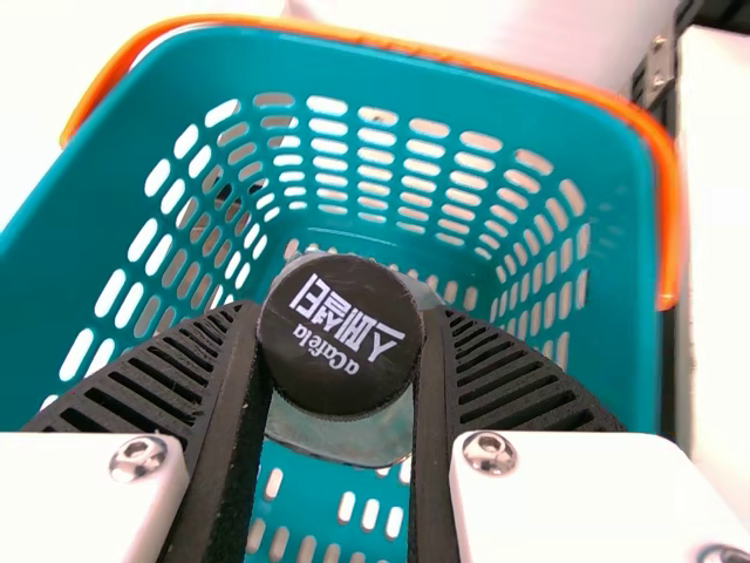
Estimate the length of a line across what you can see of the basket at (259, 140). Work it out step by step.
Physical size ≈ 27.6 cm
Edge pixels: (11, 222), (683, 224)
Size in pixels = sqrt((683 - 11)^2 + (224 - 222)^2) = 672 px
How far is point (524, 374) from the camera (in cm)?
9.5
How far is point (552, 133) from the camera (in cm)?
25.8
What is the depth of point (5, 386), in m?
0.191
